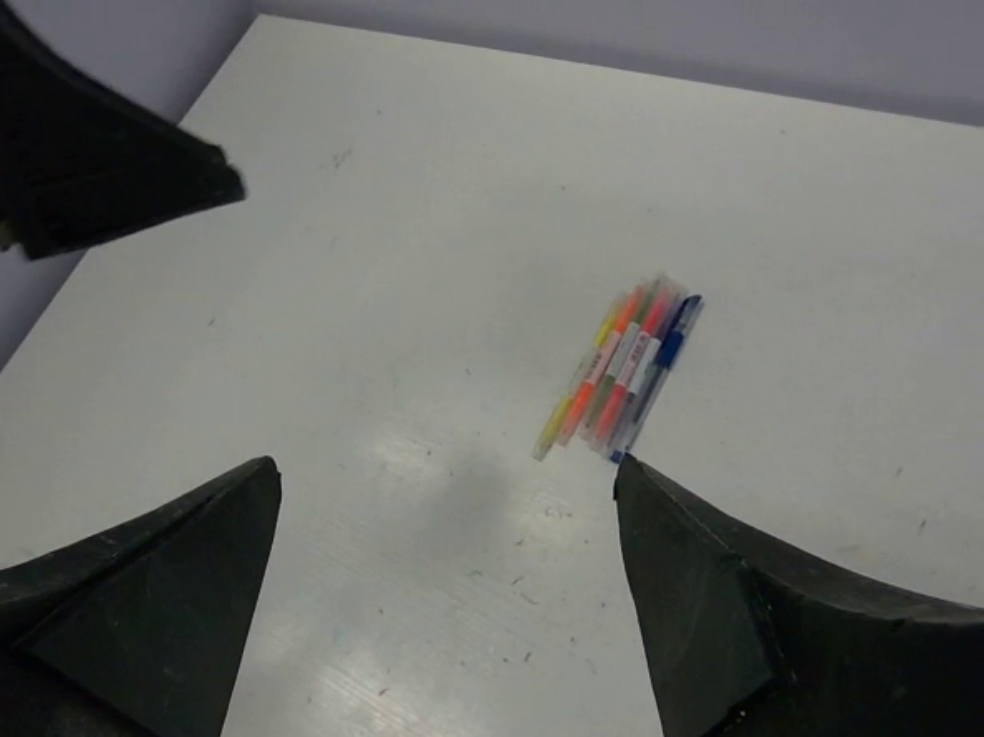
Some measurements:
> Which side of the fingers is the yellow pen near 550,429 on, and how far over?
69 mm right
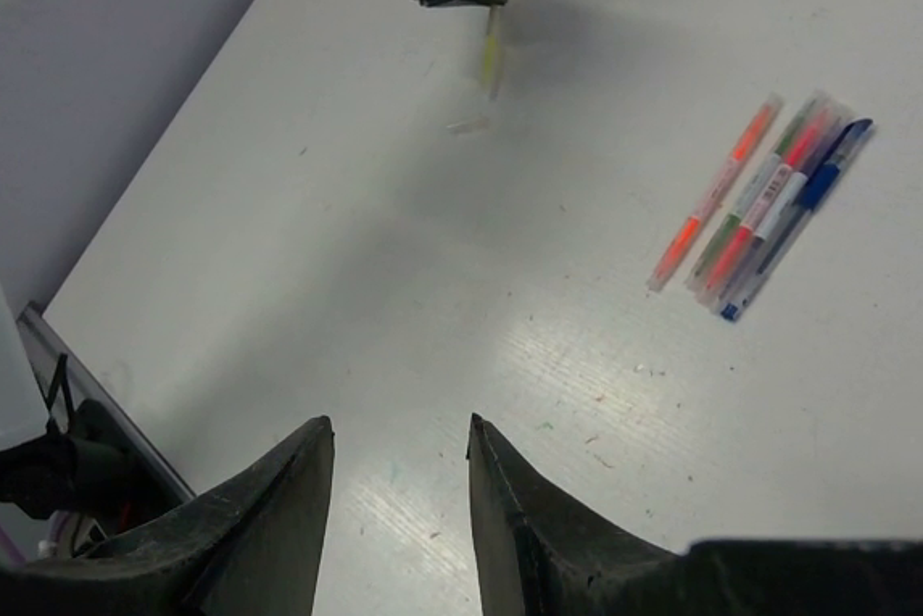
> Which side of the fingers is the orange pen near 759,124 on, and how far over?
230 mm right
